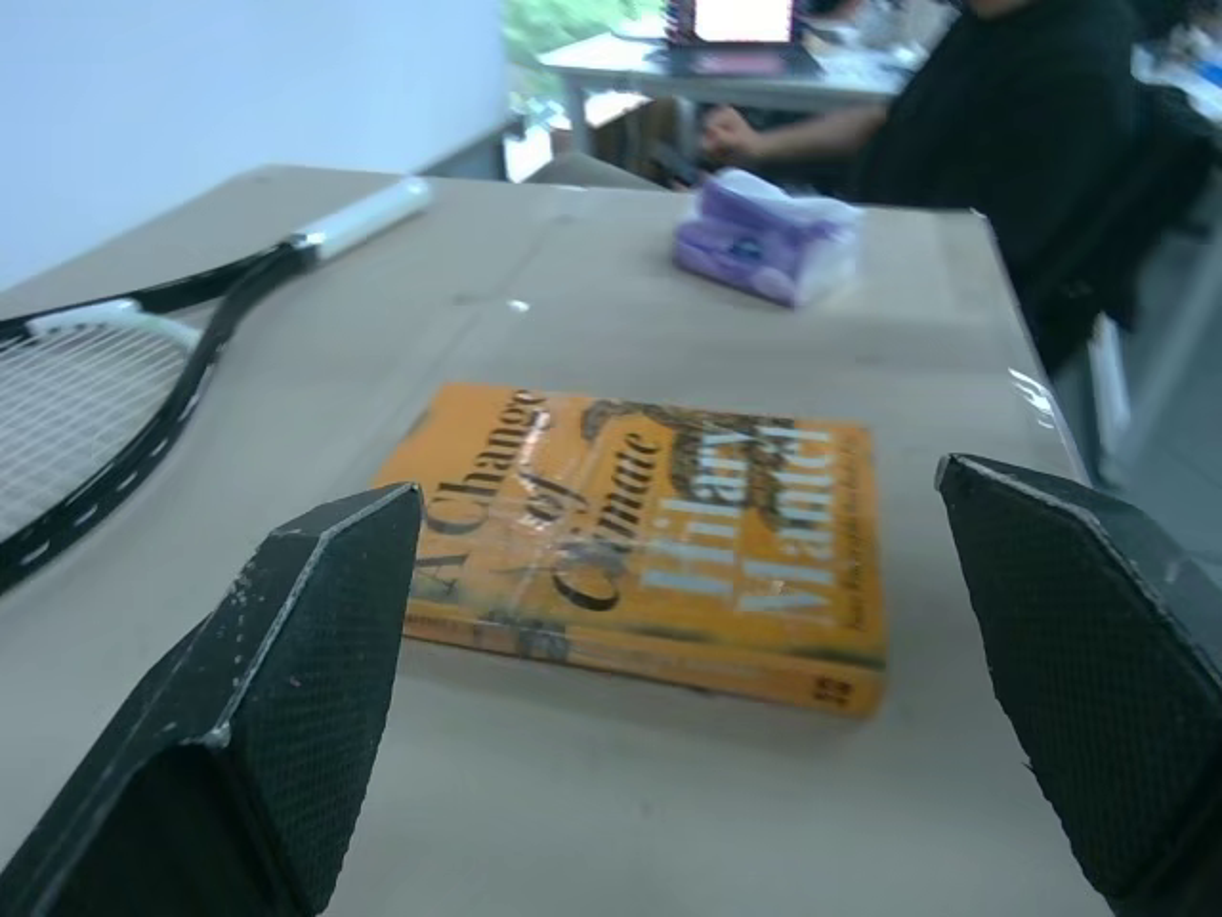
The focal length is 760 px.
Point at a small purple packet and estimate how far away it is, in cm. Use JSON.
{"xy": [768, 235], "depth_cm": 52.8}
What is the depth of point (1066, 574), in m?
0.074
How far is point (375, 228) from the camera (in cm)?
64.2
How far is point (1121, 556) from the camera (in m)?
0.068
